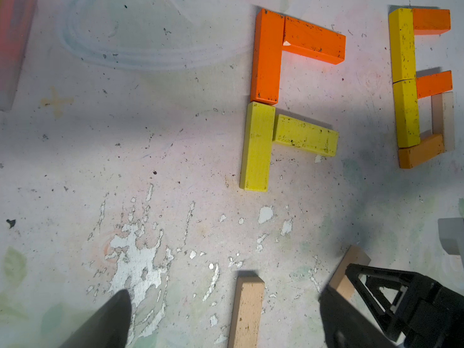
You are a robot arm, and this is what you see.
The sideways and vertical offset from the gripper's axis to the yellow block at pixel <260, 112> is 3.8 cm to the right and 3.5 cm up.
The camera is separated from the orange block at pixel <309, 41> by 24.8 cm.
In the pointing direction, the distance still to close between the jaws and the yellow block at pixel <260, 112> is 17.0 cm.
Measured left/right from the fingertips, the orange block at pixel <309, 41> sits 9.7 cm to the right.
